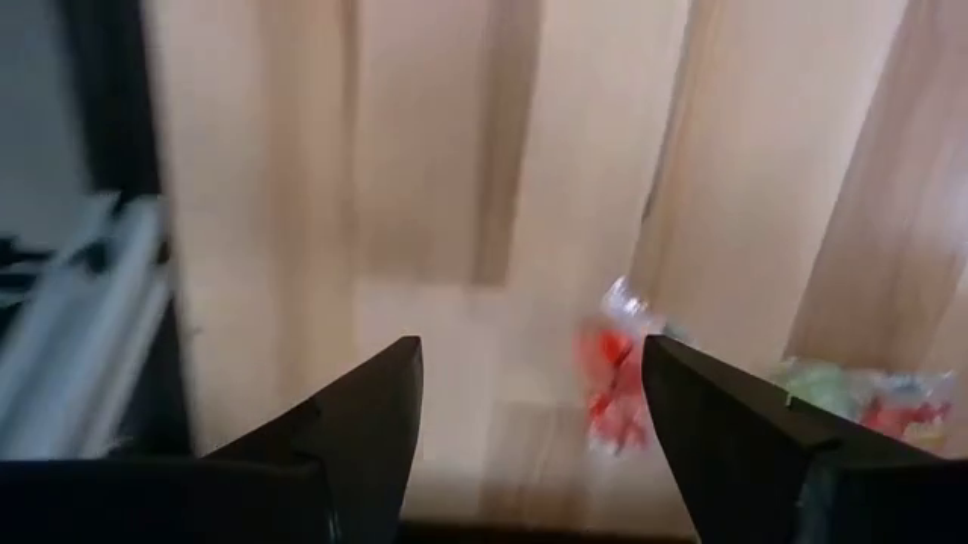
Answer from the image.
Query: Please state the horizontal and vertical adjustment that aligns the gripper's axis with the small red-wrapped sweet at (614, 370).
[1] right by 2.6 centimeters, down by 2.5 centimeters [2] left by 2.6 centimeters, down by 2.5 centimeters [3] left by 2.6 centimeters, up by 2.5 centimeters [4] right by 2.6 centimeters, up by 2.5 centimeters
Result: 1
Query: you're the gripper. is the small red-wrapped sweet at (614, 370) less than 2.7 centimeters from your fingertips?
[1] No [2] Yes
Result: 1
